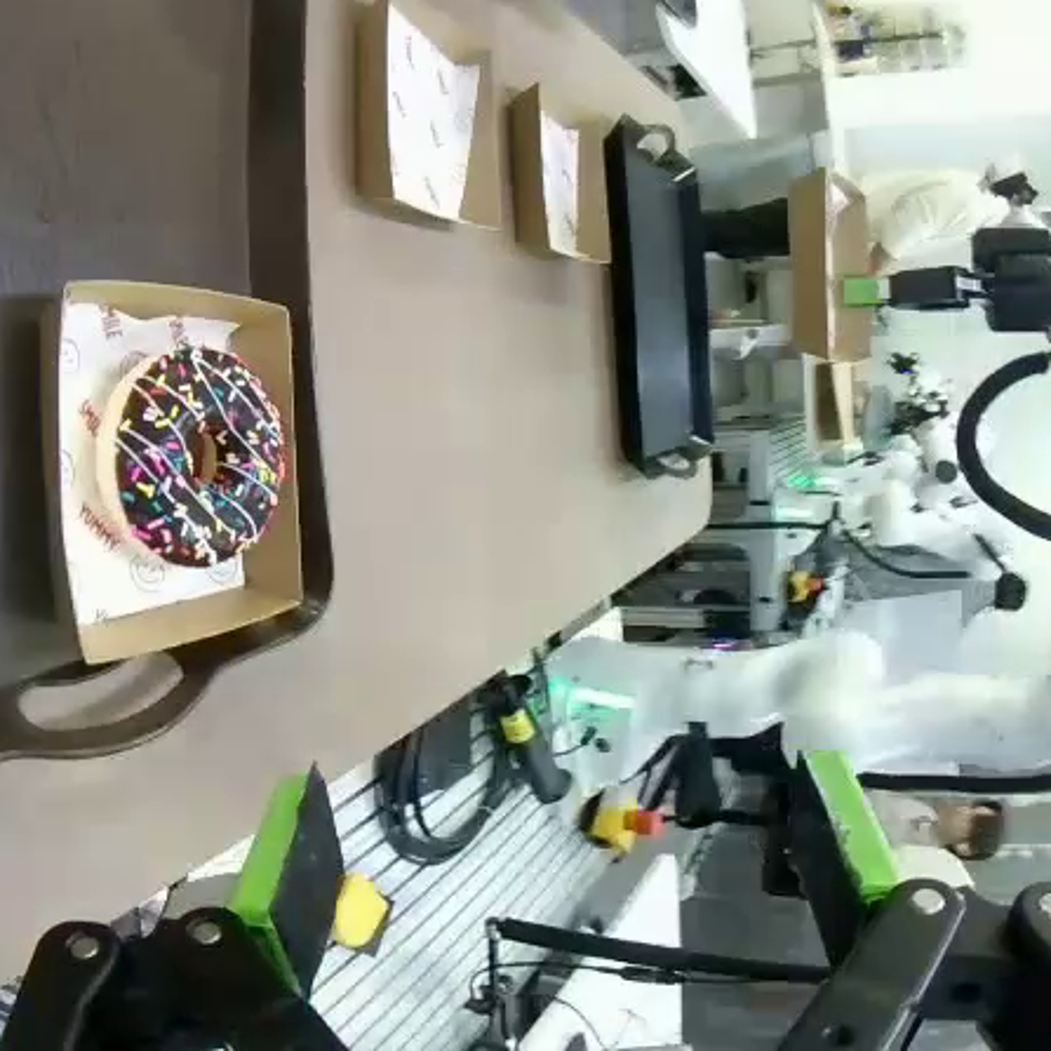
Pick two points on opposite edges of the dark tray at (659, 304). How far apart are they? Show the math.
Real span ≈ 40.4 cm
Edges: (650, 129), (668, 474)
Span in pixels = √((668 − 650)² + (474 − 129)²) = 345 px
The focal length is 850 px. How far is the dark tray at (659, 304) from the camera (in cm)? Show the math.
Depth = focal length × real span ÷ span in pixels = 850 × 40.4 ÷ 345 = 99.5 cm
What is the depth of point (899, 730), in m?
0.858
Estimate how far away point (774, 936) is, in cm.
357.8
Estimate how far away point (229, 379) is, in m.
0.342
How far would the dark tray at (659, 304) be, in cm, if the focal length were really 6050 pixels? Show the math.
Depth = focal length × real span ÷ span in pixels = 6050 × 40.4 ÷ 345 = 708.5 cm
